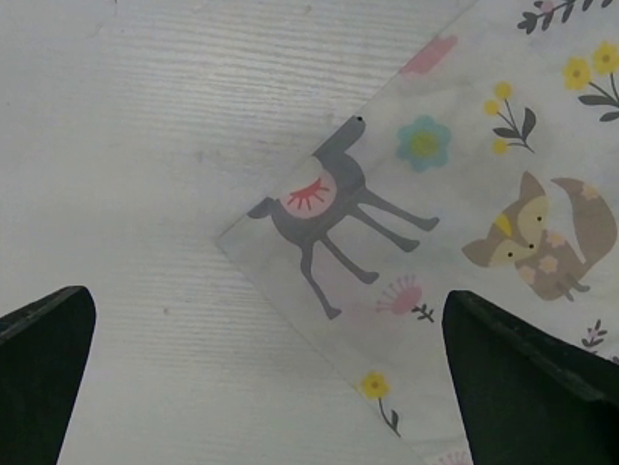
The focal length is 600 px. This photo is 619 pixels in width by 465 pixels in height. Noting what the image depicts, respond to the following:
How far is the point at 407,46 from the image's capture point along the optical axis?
276 millimetres

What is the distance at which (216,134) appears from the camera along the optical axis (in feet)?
0.93

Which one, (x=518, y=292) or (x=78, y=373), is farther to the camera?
(x=518, y=292)

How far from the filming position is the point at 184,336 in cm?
30.1

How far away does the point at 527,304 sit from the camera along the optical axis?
0.29 metres

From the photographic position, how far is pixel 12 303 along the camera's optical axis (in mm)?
299

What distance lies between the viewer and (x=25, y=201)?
29.0 cm

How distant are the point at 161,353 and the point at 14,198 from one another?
107mm

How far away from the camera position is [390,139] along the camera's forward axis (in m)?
0.28

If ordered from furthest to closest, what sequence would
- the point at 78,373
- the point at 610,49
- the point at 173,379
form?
the point at 173,379 → the point at 610,49 → the point at 78,373

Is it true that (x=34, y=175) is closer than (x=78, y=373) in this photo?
No

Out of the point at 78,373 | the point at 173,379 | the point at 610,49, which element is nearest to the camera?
the point at 78,373

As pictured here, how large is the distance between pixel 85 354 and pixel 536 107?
0.23m

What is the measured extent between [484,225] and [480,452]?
17.8 cm

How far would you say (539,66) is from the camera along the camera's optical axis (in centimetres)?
27.6

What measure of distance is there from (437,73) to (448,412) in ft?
0.55

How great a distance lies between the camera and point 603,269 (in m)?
0.29

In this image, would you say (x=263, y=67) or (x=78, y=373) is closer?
(x=78, y=373)

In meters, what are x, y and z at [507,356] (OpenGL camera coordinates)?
(0.036, -0.022, -0.108)

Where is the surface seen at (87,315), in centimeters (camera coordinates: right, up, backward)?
(-5.6, -2.1, -14.6)

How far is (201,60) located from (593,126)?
0.19 meters

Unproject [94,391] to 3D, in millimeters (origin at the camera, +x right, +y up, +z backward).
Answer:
(-113, -83, -306)

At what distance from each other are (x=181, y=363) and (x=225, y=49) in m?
0.16
